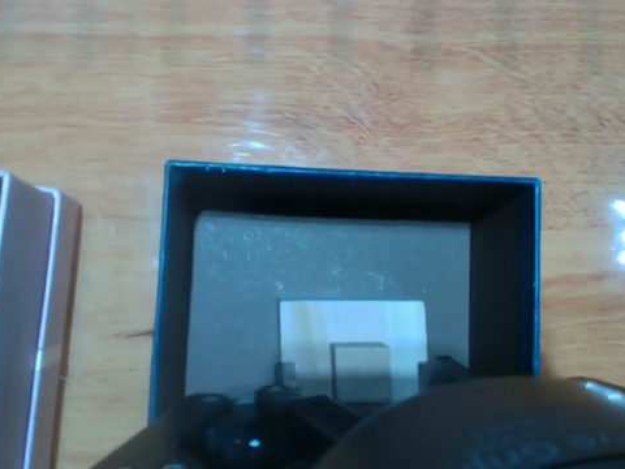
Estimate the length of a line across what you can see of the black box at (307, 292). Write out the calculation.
Actual span: about 14.9 cm
Endpoints: (157, 291), (538, 294)
Span in pixels = sqrt((538 - 157)^2 + (294 - 291)^2) = 381 px
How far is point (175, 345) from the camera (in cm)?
26.4
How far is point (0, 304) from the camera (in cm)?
22.9
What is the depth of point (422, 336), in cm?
23.1
